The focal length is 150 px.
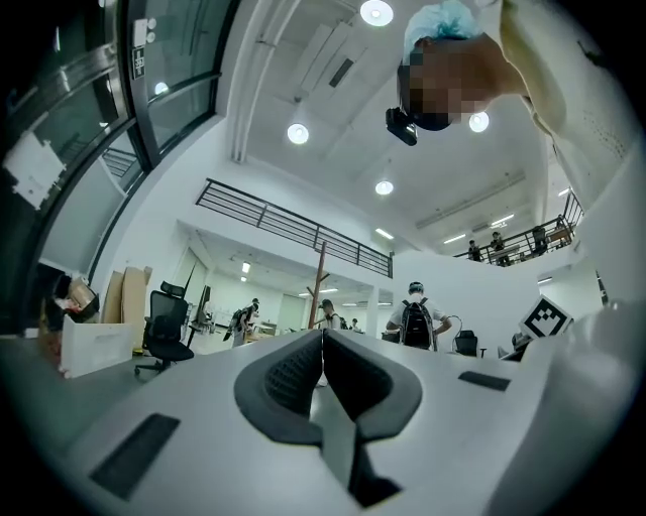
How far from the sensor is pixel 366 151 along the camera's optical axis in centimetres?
439.4

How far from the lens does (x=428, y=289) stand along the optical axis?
159.86 inches

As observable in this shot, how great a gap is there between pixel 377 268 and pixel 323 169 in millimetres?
4272

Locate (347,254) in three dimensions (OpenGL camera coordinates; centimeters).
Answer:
(84.1, 6.7, -500.7)

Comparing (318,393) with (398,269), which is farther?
(398,269)

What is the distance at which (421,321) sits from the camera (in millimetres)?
1349

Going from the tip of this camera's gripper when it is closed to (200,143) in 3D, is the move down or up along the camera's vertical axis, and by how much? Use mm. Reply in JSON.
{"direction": "up", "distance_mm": 2344}

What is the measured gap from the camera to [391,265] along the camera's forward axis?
19.088 ft

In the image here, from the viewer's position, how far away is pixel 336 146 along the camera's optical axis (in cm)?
434.1

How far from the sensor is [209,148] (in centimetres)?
259.1

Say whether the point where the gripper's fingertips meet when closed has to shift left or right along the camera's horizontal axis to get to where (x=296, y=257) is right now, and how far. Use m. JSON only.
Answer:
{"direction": "left", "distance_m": 0.669}

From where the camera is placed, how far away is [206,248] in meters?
4.85

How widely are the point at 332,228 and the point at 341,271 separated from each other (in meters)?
1.51

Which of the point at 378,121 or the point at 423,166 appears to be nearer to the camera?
the point at 378,121

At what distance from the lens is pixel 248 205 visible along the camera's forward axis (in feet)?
12.29

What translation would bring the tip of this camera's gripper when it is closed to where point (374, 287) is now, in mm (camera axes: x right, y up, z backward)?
(1783, -1015, -4878)

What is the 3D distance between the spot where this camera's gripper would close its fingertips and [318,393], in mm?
2894

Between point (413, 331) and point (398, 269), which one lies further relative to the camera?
point (398, 269)

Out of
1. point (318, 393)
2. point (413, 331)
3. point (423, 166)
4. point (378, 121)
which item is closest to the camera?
point (413, 331)

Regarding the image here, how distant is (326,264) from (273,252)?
4.960ft

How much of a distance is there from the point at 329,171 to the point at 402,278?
4740 mm

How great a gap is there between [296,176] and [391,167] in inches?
132.06

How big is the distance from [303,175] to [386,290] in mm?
5042

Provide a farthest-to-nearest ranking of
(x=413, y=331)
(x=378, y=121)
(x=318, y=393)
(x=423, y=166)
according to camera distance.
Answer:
(x=423, y=166) → (x=378, y=121) → (x=318, y=393) → (x=413, y=331)

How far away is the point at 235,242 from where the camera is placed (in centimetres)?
326.4

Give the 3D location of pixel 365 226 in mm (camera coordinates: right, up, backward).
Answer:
(1798, 1253, -6111)

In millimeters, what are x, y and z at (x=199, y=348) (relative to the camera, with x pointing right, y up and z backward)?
(-3384, -2537, -3156)
